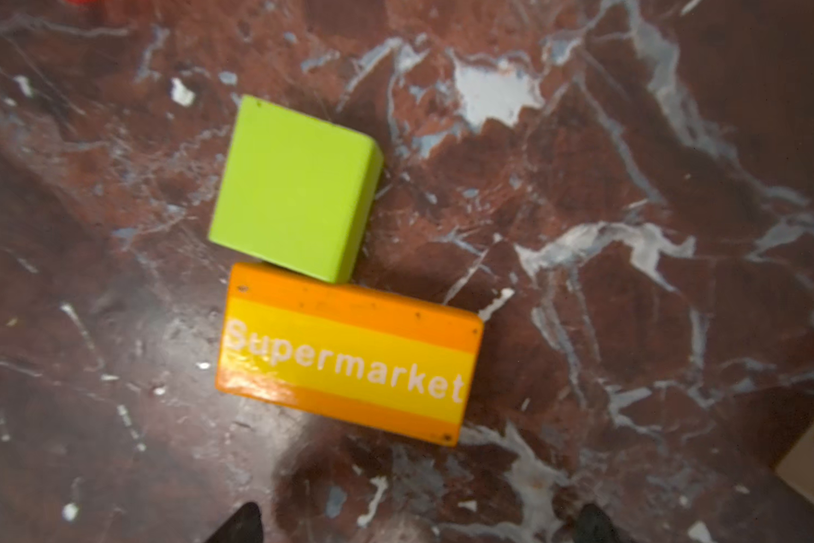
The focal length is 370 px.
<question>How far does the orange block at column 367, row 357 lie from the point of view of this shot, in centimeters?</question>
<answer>approximately 8 centimeters</answer>
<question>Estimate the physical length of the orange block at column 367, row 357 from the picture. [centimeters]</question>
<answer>approximately 6 centimeters</answer>
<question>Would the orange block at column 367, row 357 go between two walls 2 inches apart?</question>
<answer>yes</answer>
